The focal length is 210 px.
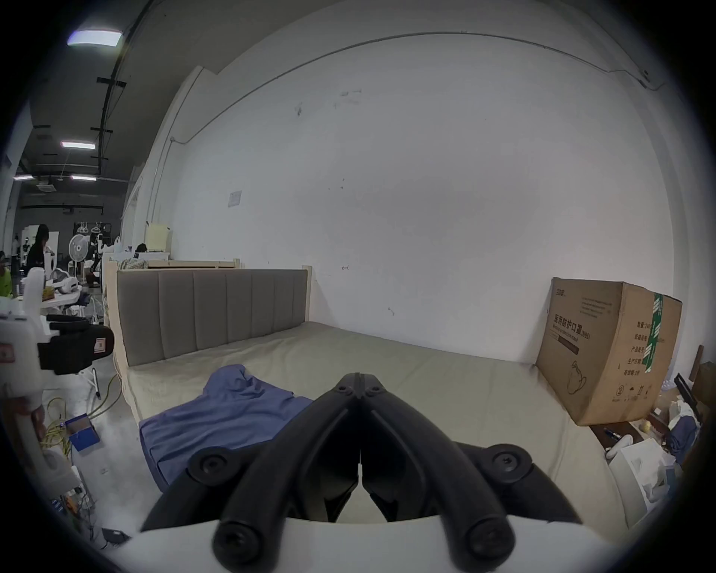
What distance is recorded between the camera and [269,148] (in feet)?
5.31

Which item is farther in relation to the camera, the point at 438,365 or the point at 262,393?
the point at 438,365

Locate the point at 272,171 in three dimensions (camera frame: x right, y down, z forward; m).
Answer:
(-0.748, -1.014, 1.599)

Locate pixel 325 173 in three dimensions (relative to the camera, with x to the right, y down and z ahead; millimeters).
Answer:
(-230, -819, 1381)

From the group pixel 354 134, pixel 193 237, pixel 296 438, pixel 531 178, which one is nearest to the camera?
pixel 296 438

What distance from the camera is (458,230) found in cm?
105.5

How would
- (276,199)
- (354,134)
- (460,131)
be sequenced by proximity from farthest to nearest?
(276,199) > (354,134) > (460,131)

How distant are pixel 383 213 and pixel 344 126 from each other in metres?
0.81

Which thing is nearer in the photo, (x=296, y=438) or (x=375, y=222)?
(x=296, y=438)

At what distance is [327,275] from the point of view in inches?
55.62

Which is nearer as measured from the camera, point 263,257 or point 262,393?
point 262,393

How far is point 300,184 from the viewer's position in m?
1.48

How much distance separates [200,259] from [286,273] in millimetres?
1902

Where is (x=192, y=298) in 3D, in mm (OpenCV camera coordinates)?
(-666, 46, 686)

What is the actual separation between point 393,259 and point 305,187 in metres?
0.87

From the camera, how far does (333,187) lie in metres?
1.36

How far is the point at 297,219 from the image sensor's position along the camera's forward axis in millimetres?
1501

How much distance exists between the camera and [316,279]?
1.45 meters

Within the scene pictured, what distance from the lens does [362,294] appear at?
1312 millimetres

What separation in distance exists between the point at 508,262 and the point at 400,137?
1.01 meters

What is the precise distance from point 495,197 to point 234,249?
7.135ft

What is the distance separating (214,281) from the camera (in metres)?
0.78

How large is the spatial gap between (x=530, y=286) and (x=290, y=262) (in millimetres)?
1586
